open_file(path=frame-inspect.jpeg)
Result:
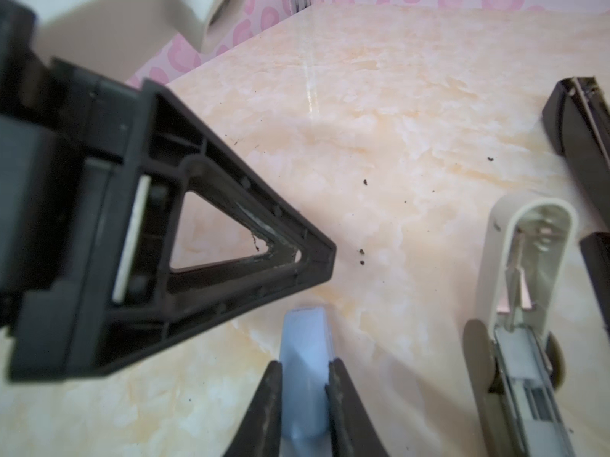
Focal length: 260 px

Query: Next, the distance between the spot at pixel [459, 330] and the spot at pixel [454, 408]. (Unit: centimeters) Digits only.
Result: 3.4
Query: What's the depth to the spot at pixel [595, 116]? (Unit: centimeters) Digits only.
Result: 17.4
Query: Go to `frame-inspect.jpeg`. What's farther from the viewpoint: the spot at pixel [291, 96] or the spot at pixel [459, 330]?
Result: spot at pixel [291, 96]
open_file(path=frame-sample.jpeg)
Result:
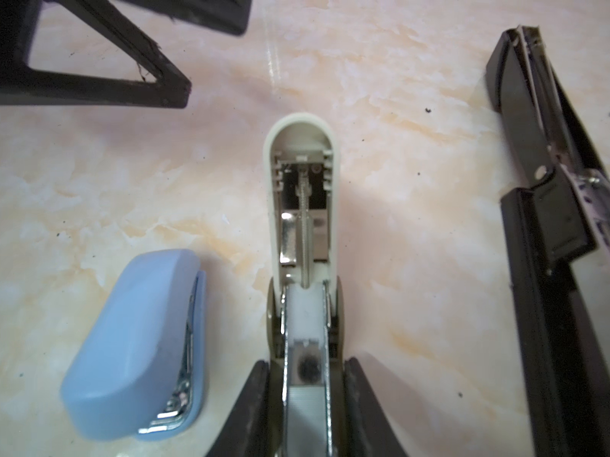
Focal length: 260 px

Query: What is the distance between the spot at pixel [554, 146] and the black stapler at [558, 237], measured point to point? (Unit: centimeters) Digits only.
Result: 4.7
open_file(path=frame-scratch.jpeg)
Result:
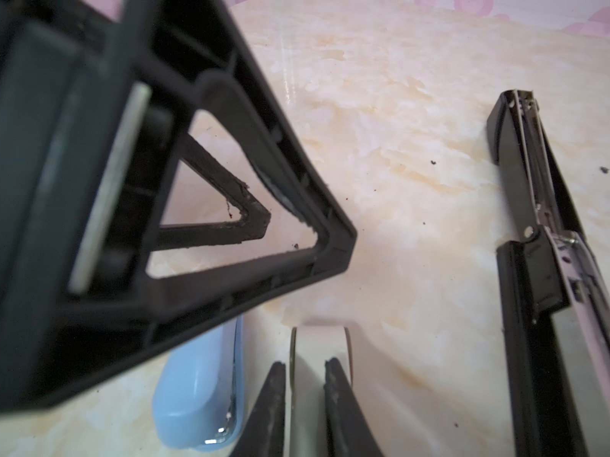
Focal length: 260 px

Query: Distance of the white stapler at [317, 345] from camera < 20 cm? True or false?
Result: True.
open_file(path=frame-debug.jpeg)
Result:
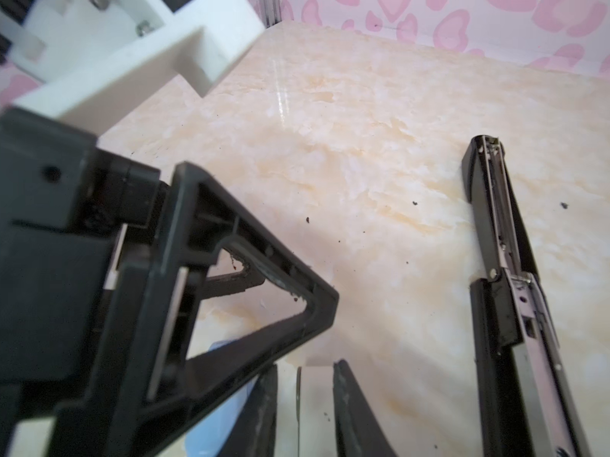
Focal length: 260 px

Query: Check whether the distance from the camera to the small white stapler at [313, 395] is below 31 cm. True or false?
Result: True.
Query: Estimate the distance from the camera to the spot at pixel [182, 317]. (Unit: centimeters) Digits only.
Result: 6.6
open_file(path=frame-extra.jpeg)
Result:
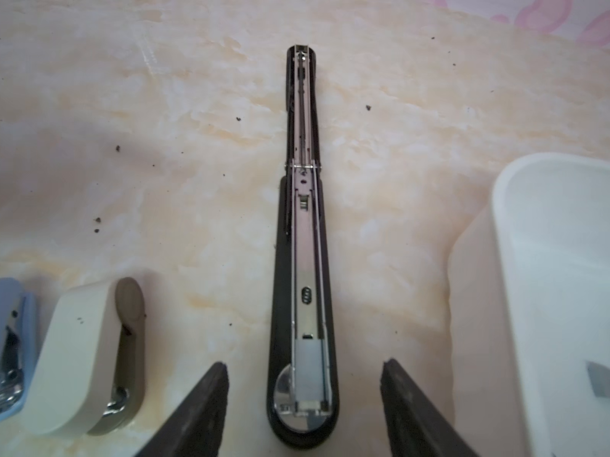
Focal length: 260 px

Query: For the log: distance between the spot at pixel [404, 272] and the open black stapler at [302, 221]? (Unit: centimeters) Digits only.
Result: 7.6
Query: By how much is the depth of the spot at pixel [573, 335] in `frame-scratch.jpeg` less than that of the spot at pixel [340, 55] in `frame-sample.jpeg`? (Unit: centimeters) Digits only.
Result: 12.1
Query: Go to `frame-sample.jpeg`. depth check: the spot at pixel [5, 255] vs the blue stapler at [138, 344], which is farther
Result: spot at pixel [5, 255]
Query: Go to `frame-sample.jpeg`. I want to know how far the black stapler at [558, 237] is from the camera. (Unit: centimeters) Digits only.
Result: 10.6
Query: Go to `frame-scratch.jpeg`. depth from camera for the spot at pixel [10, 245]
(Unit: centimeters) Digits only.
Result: 2.9
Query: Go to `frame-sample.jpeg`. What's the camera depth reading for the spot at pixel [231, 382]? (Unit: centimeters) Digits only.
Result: 10.0
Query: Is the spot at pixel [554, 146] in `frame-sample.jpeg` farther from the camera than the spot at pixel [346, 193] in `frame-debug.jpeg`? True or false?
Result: False.
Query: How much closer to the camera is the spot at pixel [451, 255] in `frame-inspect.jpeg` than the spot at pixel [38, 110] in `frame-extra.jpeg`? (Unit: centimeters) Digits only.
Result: 6.0
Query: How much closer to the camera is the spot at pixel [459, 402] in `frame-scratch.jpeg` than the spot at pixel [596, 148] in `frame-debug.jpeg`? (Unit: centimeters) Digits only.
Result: 14.2
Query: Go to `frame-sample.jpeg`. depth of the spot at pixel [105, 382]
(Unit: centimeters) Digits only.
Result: 6.6
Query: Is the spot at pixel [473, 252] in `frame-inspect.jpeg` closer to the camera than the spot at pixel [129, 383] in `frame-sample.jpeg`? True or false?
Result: False.
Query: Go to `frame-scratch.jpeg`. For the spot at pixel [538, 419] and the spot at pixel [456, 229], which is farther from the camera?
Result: spot at pixel [456, 229]
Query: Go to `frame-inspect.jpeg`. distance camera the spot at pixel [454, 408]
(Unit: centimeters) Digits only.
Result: 11.4
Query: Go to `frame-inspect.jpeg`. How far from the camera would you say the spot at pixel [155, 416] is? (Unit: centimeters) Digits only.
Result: 13.2
